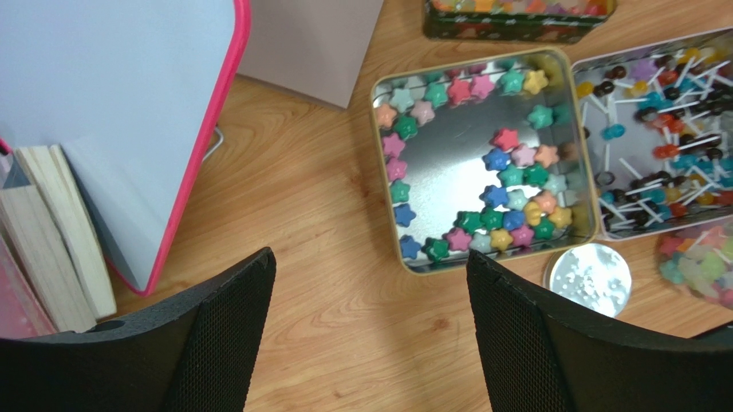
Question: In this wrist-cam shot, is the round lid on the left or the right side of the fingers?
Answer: Right.

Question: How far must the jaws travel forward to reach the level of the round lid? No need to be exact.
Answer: Approx. 113 mm.

